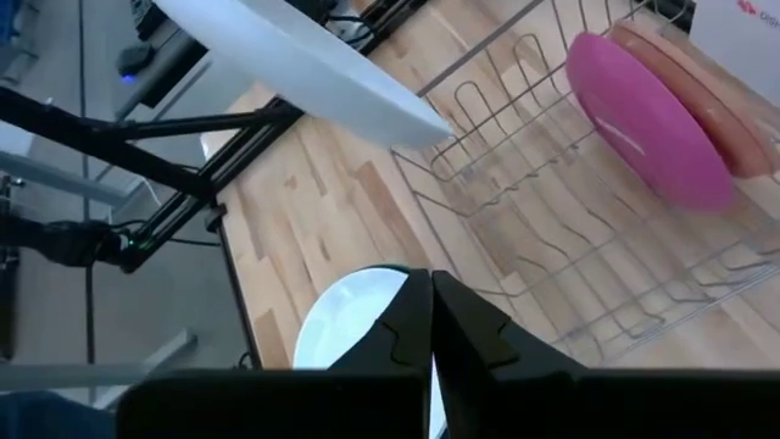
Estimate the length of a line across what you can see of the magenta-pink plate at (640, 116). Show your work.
True size ≈ 17.5 cm
Edges: (572, 43), (720, 206)
Size in the image = sqrt((720 - 572)^2 + (206 - 43)^2) = 220 px
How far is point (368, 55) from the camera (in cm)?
69.8
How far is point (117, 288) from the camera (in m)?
2.31
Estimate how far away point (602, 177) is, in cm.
44.5
